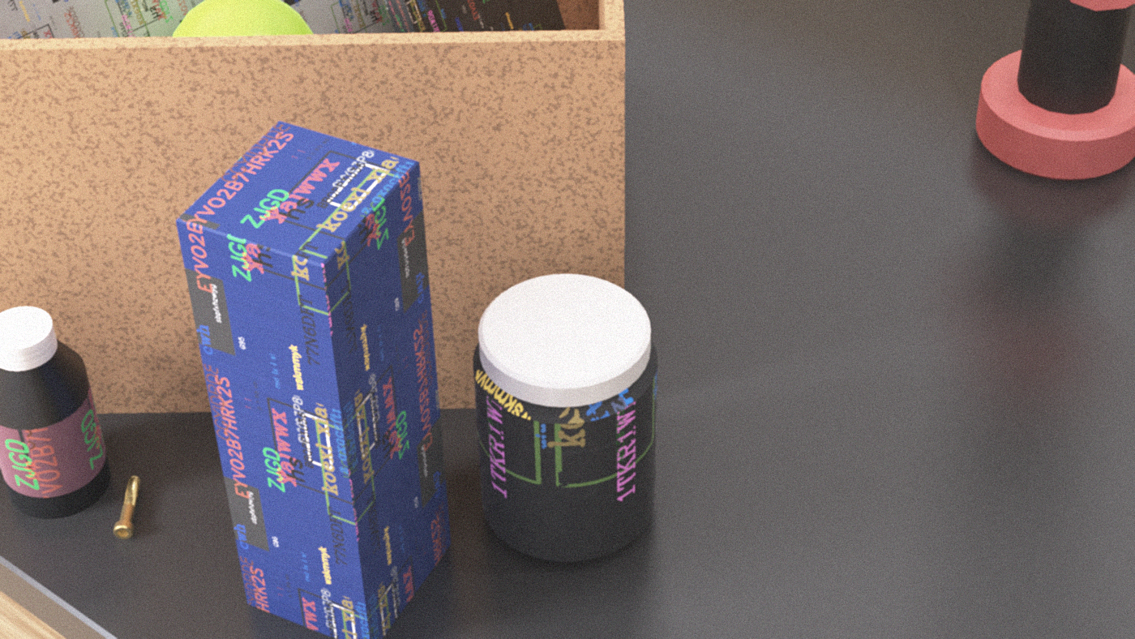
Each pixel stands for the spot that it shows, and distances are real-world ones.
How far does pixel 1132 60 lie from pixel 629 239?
362 millimetres

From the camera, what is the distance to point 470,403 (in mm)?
999

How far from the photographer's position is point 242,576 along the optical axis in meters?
0.892

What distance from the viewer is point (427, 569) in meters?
0.913

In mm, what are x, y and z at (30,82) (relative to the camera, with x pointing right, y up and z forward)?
(-238, 105, 870)

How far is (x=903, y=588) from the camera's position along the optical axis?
90.6cm

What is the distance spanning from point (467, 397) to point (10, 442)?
0.738ft

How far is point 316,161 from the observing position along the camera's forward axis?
2.570 feet

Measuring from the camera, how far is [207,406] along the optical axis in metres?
1.001

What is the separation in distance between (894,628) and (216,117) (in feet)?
1.256

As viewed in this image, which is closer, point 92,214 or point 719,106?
point 92,214

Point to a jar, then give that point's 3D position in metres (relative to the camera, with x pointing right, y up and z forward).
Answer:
(566, 417), at (-0.001, -0.043, 0.855)

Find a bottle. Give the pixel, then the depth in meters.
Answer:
(47,421), 0.908 meters

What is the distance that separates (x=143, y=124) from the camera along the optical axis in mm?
885

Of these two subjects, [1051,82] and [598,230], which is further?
[1051,82]

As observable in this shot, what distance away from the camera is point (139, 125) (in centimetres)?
88.6

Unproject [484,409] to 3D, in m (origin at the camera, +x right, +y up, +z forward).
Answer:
(-0.037, -0.040, 0.879)

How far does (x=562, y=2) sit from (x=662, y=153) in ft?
0.367

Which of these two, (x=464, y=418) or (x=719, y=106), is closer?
(x=464, y=418)
